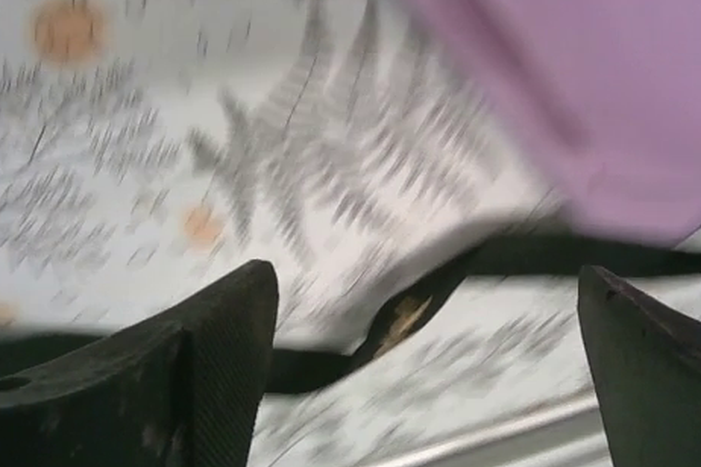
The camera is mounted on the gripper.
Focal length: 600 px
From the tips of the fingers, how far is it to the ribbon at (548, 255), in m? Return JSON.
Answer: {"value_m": 0.14}
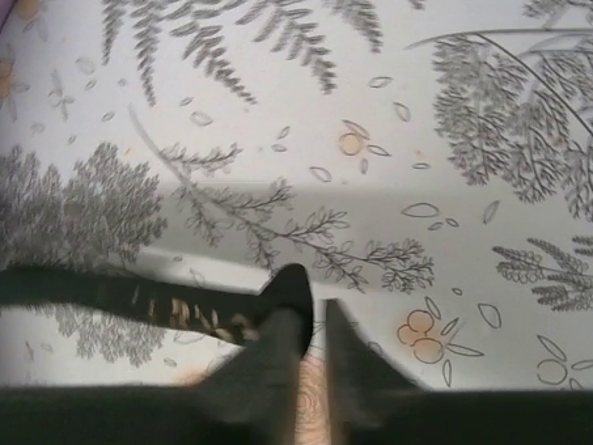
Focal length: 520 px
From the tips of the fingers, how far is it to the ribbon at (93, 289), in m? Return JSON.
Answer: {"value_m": 0.11}
